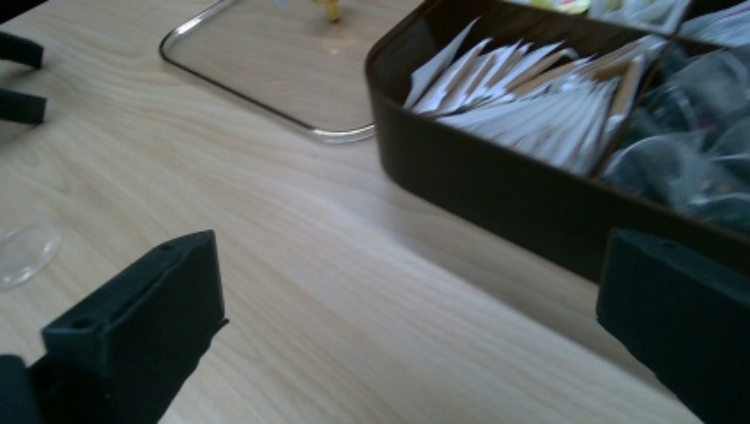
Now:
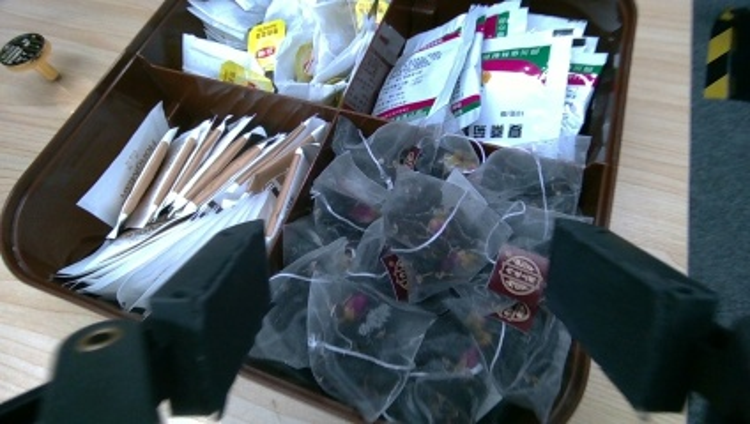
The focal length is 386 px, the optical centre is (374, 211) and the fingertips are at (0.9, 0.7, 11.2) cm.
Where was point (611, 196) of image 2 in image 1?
out of view
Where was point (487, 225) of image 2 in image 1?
out of view
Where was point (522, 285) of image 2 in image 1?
out of view
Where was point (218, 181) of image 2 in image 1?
[535, 82]
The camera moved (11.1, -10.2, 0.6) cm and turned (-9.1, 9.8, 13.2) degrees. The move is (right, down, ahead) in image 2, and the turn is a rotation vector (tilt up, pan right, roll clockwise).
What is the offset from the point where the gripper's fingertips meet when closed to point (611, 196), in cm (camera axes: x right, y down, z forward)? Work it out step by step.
Same point in image 1: out of view, so can't triangulate
Depth by eye ≈ 15.4 cm
Right of the camera = (x - centre x) × depth / focal length = (611 - 374) × 15.4 / 386 = 9.5 cm
Down from the camera = (y - centre y) × depth / focal length = (196 - 211) × 15.4 / 386 = -0.6 cm
From the fingertips = (right, down, depth) - fingertips = (9.5, -0.6, 15.4) - (0.9, 0.7, 11.2) = (8.6, -1.3, 4.2) cm
Would the fingertips close on that exact spot? no
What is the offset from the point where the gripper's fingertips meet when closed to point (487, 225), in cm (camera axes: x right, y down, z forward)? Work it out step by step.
Same point in image 1: out of view, so can't triangulate
Depth by eye ≈ 15.6 cm
Right of the camera = (x - centre x) × depth / focal length = (487 - 374) × 15.6 / 386 = 4.6 cm
Down from the camera = (y - centre y) × depth / focal length = (225 - 211) × 15.6 / 386 = 0.6 cm
From the fingertips = (right, down, depth) - fingertips = (4.6, 0.6, 15.6) - (0.9, 0.7, 11.2) = (3.7, -0.1, 4.4) cm
Would the fingertips close on that exact spot? no
